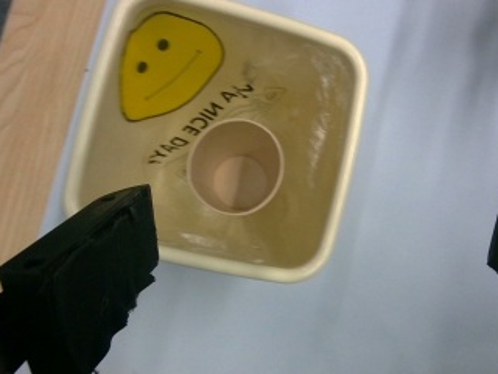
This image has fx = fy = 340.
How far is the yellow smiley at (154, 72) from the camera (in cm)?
22.9
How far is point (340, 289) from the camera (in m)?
0.35
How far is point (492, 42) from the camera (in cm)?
38.0
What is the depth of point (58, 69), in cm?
34.2
